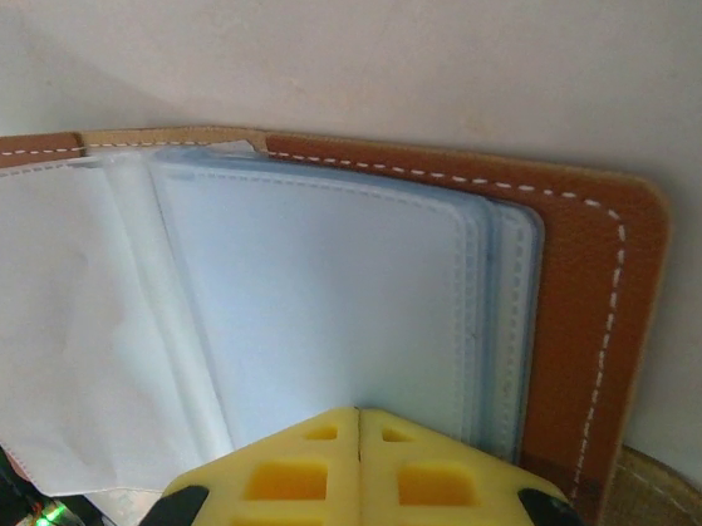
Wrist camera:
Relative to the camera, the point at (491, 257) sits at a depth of 6 cm.
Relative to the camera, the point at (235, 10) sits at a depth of 8 cm.
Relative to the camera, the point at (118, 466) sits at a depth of 14 cm.
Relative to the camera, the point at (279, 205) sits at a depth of 8 cm.
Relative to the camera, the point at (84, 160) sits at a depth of 10 cm.
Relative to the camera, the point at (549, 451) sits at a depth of 8 cm.
